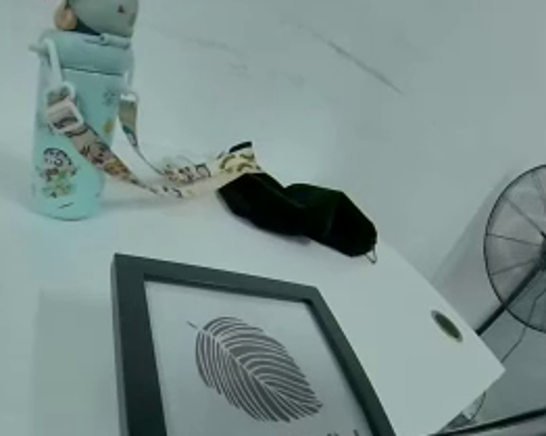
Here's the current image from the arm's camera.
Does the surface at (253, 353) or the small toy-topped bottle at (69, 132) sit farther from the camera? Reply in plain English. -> My answer is the small toy-topped bottle at (69, 132).
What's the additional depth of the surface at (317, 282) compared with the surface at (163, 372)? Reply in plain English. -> Estimated 29.4 centimetres.
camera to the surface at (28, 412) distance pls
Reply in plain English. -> 11.6 centimetres from the camera.
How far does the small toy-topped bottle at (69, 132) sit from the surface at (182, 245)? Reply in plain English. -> I'd say 16.4 centimetres.
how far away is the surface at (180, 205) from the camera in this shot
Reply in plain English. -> 42.0 centimetres or so.
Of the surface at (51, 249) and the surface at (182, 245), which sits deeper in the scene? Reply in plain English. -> The surface at (182, 245) is more distant.
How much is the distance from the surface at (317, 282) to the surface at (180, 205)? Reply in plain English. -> The distance is about 20.4 centimetres.
